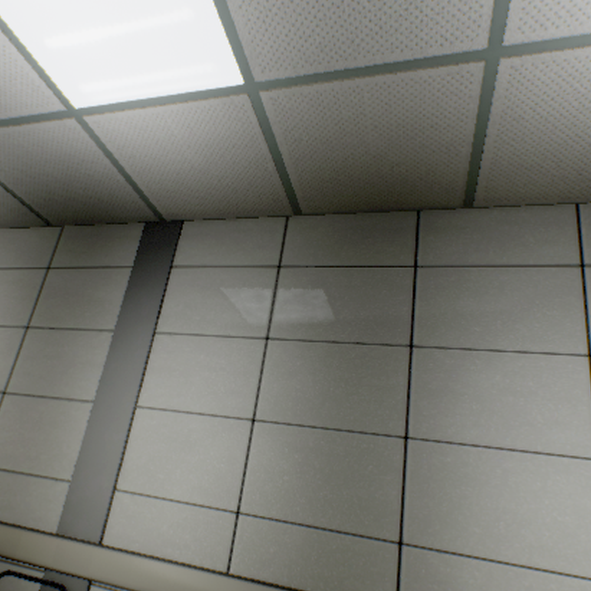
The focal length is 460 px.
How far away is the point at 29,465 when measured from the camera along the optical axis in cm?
269

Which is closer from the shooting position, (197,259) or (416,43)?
(416,43)

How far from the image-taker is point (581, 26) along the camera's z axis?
1801 mm

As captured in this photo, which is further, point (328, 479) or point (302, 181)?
point (302, 181)

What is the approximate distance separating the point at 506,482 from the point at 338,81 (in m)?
1.95

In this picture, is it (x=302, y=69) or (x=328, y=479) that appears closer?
(x=302, y=69)

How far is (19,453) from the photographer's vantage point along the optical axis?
2746 millimetres

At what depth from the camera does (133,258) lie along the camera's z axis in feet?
10.6

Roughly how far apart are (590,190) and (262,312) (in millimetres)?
1851

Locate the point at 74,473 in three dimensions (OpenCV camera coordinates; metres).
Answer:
(-1.32, 1.06, 2.57)

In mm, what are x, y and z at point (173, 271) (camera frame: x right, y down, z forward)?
(-841, -159, 3106)

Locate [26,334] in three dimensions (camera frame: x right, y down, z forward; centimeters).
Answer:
(-194, 28, 316)

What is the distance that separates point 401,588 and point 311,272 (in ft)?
5.65

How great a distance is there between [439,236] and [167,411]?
1894mm

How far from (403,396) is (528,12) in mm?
1661

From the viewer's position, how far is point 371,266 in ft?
9.10

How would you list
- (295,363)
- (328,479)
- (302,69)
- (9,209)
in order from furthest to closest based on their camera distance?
(9,209)
(295,363)
(328,479)
(302,69)

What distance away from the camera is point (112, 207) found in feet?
10.5

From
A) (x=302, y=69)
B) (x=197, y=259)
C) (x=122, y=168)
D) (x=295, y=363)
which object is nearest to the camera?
(x=302, y=69)

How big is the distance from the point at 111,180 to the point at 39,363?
1.34 meters

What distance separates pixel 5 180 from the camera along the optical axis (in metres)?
3.07

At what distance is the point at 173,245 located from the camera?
3.17 meters

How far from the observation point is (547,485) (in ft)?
6.82
